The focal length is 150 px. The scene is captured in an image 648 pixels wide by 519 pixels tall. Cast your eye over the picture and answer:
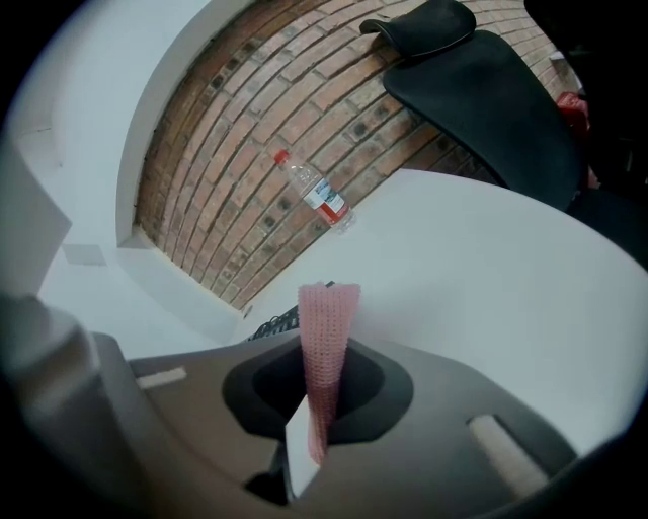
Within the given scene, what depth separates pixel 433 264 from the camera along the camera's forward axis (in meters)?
0.140

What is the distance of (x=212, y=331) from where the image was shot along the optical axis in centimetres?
56.1

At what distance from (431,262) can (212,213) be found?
0.601 meters

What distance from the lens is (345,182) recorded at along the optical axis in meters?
0.397

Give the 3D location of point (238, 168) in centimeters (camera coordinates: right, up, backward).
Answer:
(-24.9, 25.5, -37.7)

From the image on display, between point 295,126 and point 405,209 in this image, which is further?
point 295,126

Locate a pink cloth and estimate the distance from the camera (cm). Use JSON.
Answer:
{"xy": [326, 336], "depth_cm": 7.2}

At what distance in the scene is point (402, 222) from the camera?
8.76 inches

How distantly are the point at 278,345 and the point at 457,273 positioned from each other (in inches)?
6.08

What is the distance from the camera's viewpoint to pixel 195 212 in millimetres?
442

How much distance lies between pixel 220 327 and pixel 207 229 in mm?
456

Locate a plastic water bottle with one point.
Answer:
(316, 190)

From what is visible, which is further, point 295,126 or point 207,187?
point 207,187

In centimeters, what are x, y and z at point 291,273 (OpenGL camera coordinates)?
(-10.3, -5.3, -46.8)

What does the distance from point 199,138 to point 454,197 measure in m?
0.640

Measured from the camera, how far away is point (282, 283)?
0.464m

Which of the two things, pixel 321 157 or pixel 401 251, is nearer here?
pixel 401 251

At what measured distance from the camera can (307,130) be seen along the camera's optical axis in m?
0.328

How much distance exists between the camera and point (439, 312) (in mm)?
106
